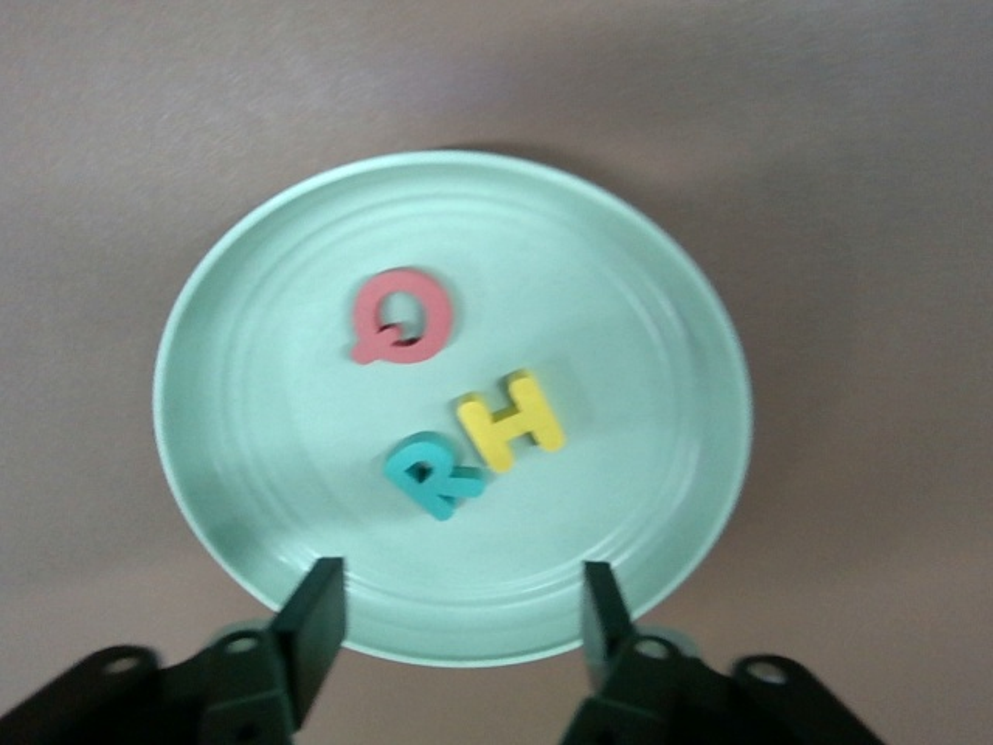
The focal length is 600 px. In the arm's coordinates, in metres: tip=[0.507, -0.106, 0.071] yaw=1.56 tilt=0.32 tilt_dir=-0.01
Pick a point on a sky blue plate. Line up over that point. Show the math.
Sky blue plate: pixel (276, 430)
Going straight down, the gripper lands at: (472, 477)
Error right in the image ≈ -0.073 m
Error up in the image ≈ 0.016 m
Image right, in the arm's axes = (cos(yaw), sin(yaw)) = (cos(1.56), sin(1.56)) = (0.011, 1.000)
Image up, in the arm's axes = (-sin(yaw), cos(yaw)) = (-1.000, 0.011)
Move = error right × image right + error up × image up = -0.073 × (0.011, 1.000) + 0.016 × (-1.000, 0.011) = (-0.017, -0.073) m
New position = tip + move = (0.507, -0.106) + (-0.017, -0.073) = (0.490, -0.179) m
Distance to move = √((-0.017)² + (-0.073)²) = 0.075 m
Lined up already (within 0.02 m)? 0.075 ≥ 0.02, so no
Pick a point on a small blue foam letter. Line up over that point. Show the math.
Small blue foam letter: pixel (422, 466)
Going straight down, the gripper lands at: (472, 477)
Error right in the image ≈ -0.019 m
Error up in the image ≈ 0.002 m
Image right, in the arm's axes = (cos(yaw), sin(yaw)) = (cos(1.56), sin(1.56)) = (0.011, 1.000)
Image up, in the arm's axes = (-sin(yaw), cos(yaw)) = (-1.000, 0.011)
Move = error right × image right + error up × image up = -0.019 × (0.011, 1.000) + 0.002 × (-1.000, 0.011) = (-0.002, -0.019) m
New position = tip + move = (0.507, -0.106) + (-0.002, -0.019) = (0.505, -0.125) m
Distance to move = √((-0.002)² + (-0.019)²) = 0.019 m
Lined up already (within 0.02 m)? 0.019 < 0.02, so yes
